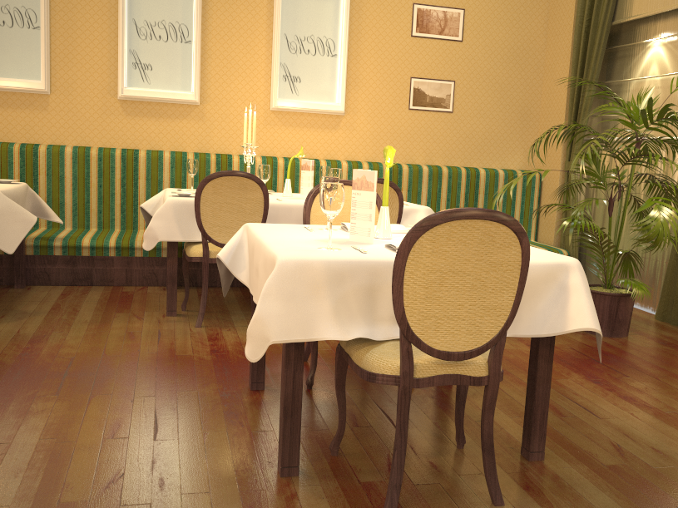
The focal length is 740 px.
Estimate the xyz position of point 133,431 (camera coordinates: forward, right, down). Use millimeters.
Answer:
(2831, -778, 672)

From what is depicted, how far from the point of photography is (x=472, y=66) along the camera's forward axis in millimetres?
6875

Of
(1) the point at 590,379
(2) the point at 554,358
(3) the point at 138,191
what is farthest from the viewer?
(3) the point at 138,191

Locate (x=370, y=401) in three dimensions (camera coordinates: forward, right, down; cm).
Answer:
(327, 14, 66)

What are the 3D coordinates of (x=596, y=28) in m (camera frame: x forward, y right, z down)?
(6.19, 2.18, -1.92)

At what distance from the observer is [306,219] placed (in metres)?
3.74

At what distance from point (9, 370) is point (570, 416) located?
8.44 feet

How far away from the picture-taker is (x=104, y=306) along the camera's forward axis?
16.2 ft

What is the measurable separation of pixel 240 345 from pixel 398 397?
6.58 ft

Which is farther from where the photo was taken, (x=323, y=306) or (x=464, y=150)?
(x=464, y=150)

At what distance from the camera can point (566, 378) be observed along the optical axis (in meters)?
3.75

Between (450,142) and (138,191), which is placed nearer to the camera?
(138,191)

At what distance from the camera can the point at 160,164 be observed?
6.21m

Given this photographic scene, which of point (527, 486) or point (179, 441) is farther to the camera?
point (179, 441)

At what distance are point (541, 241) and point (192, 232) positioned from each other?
3.73 meters

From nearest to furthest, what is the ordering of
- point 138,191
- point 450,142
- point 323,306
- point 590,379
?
1. point 323,306
2. point 590,379
3. point 138,191
4. point 450,142

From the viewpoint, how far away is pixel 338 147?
22.0 feet

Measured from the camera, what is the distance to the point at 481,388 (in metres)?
3.53

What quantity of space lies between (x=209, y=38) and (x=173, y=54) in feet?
1.09

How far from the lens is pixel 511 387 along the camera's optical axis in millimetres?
3574

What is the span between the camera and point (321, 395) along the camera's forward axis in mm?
3333

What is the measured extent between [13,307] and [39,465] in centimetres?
256

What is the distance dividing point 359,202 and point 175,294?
90.0 inches
